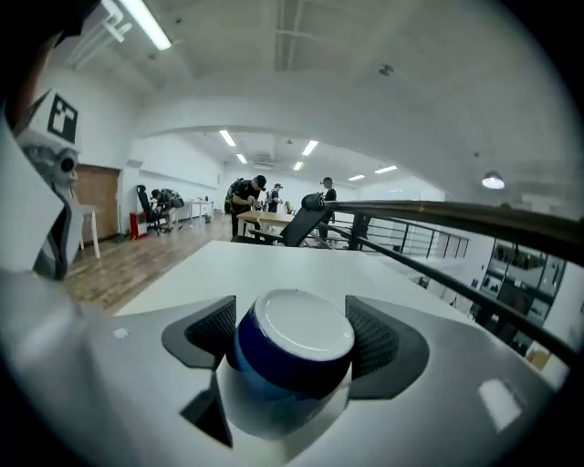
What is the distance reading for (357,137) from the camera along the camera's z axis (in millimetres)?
2071

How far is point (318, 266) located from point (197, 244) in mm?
2869

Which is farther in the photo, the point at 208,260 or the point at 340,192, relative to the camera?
the point at 340,192

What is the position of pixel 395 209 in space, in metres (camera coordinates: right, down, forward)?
(0.449, -0.096, 0.509)

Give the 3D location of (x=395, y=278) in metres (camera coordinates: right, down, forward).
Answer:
(0.294, 0.133, 0.325)

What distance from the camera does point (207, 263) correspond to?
0.986 ft

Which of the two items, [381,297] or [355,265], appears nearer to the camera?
[381,297]

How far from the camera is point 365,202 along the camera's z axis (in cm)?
74.1

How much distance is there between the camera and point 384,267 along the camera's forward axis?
1.314ft

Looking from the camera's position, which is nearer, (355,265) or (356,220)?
(355,265)

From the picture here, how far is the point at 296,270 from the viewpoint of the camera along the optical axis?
0.334 m

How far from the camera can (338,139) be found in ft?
6.810

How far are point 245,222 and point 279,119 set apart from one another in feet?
5.938

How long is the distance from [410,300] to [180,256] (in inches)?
102.93

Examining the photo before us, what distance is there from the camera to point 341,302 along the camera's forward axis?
225 mm

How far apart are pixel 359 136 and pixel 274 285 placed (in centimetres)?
287.1

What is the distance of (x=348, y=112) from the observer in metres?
1.890

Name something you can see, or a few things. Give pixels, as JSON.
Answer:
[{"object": "blue cup", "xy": [295, 365]}]
